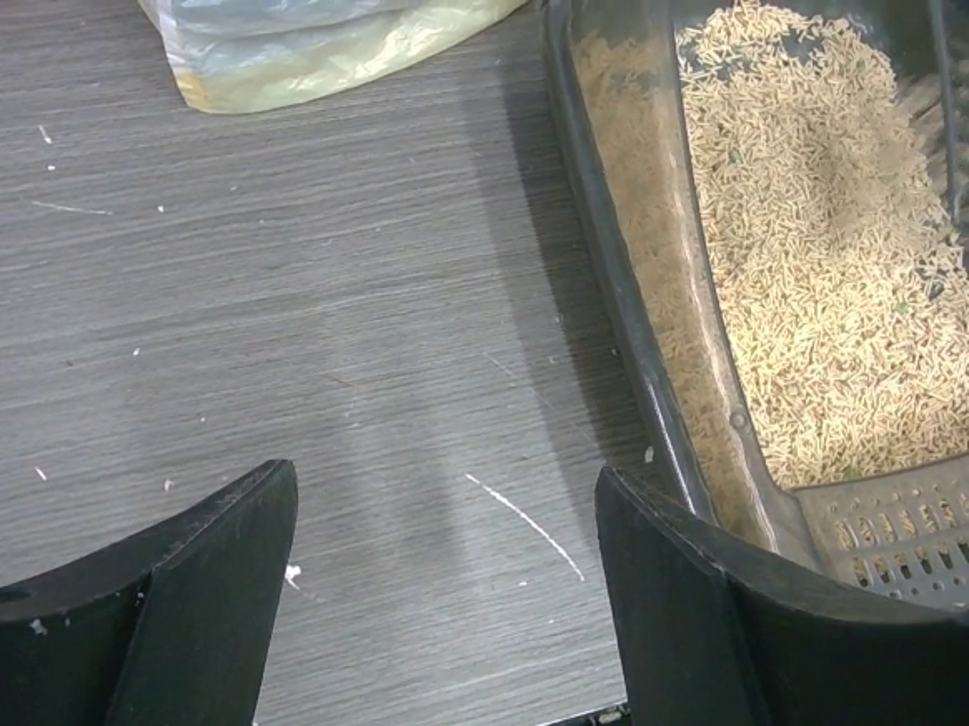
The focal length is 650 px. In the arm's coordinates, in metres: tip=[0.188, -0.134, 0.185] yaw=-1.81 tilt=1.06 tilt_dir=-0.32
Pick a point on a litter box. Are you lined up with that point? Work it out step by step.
Litter box: pixel (903, 533)
Going straight down, the gripper lands at: (393, 497)
Gap right in the picture: about 0.209 m
Gap up in the picture: about -0.016 m
Picture right, in the arm's axes = (cos(yaw), sin(yaw)) = (cos(-1.81), sin(-1.81)) = (-0.237, -0.972)
Picture up, in the arm's axes = (-sin(yaw), cos(yaw)) = (0.972, -0.237)
Move = gap right * picture right + gap up * picture up = 0.209 * (-0.237, -0.972) + (-0.016) * (0.972, -0.237) = (-0.065, -0.199) m
Goal = tip + move = (0.188, -0.134) + (-0.065, -0.199) = (0.123, -0.333) m
Distance to move = sqrt((-0.065)^2 + (-0.199)^2) = 0.209 m
Lined up (within 0.02 m)? 0.209 >= 0.02, so no
